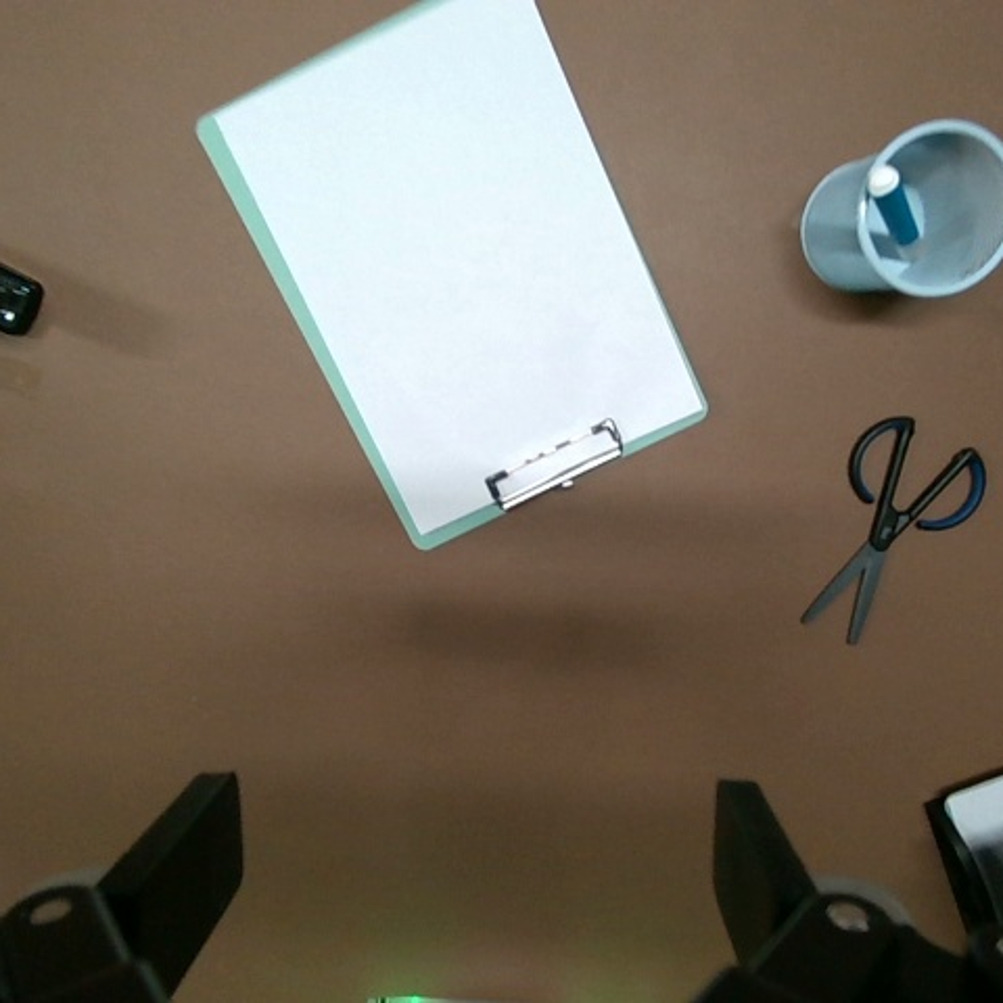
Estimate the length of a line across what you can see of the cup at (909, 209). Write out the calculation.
Real span ≈ 8.7 cm
Endpoints: (879, 153), (954, 290)
Apparent span = √((954 - 879)² + (290 - 153)²) = 156 px
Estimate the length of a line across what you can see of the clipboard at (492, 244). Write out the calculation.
Real span ≈ 22.0 cm
Endpoints: (305, 338), (609, 186)
Apparent span = √((609 - 305)² + (338 - 186)²) = 340 px
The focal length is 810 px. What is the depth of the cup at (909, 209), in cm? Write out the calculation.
Distance from the camera = focal length · real span / apparent span = 810 · 8.7 / 156 = 45.2 cm
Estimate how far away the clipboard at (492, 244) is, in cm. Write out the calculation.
Distance from the camera = focal length · real span / apparent span = 810 · 22.0 / 340 = 52.4 cm
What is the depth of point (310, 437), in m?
0.545
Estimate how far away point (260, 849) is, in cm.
60.6
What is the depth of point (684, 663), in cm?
58.2
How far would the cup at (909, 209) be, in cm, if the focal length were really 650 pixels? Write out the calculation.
Distance from the camera = focal length · real span / apparent span = 650 · 8.7 / 156 = 36.2 cm
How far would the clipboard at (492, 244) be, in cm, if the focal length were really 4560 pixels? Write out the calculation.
Distance from the camera = focal length · real span / apparent span = 4560 · 22.0 / 340 = 295.1 cm
